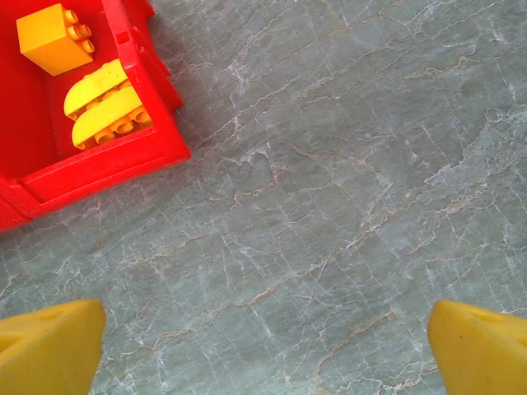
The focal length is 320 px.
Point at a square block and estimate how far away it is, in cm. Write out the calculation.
Location: (53, 41)
Edges: (22, 53), (88, 27)
Span in pixels = sqrt((88 - 22)^2 + (53 - 27)^2) = 71 px
Physical span ≈ 5.2 cm
Distance from the camera = focal length * physical span / span in pixels = 320 * 5.2 / 71 = 23.4 cm
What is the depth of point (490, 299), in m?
0.193
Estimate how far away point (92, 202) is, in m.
0.247
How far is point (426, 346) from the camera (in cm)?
19.3
